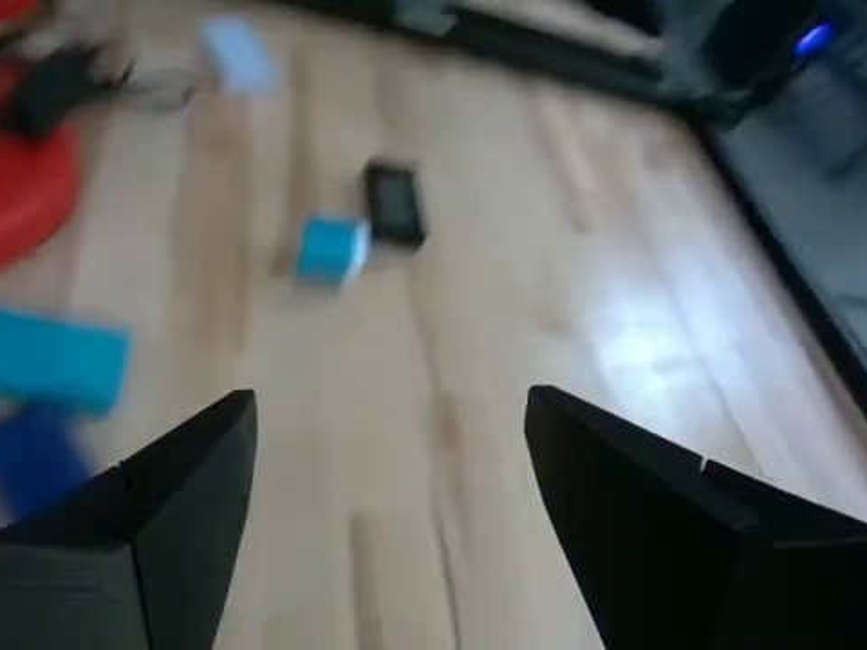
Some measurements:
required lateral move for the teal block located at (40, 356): Left.
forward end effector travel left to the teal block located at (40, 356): 0.13 metres.
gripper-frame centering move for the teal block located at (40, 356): Left by 0.14 metres and down by 0.04 metres.
